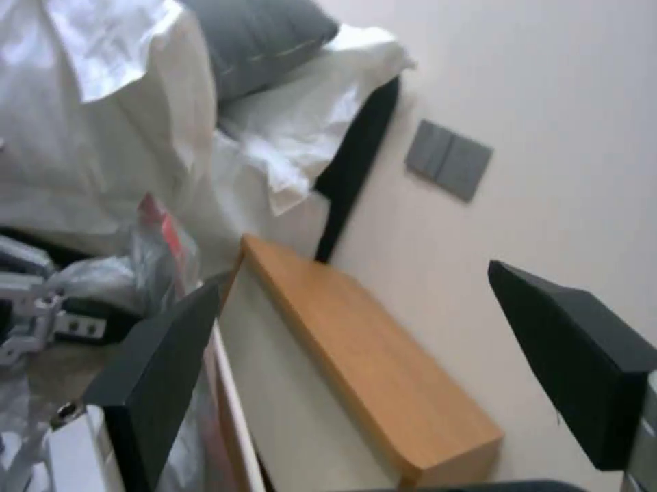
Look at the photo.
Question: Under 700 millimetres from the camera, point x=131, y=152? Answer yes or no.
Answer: Yes

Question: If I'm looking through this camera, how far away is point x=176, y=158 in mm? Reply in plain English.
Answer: Judging by eye, point x=176, y=158 is 444 millimetres from the camera.

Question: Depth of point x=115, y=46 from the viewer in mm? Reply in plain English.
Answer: The distance from the camera to point x=115, y=46 is 367 millimetres.

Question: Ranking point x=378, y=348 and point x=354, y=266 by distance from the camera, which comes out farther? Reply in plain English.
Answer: Of the two, point x=378, y=348 and point x=354, y=266, the farther is point x=354, y=266.

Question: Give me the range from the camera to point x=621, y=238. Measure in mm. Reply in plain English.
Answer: The distance from the camera to point x=621, y=238 is 498 millimetres.

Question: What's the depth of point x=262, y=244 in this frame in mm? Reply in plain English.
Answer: The estimated depth of point x=262, y=244 from the camera is 579 millimetres.

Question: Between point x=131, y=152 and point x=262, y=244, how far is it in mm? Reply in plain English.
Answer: The direct distance between point x=262, y=244 and point x=131, y=152 works out to 222 millimetres.

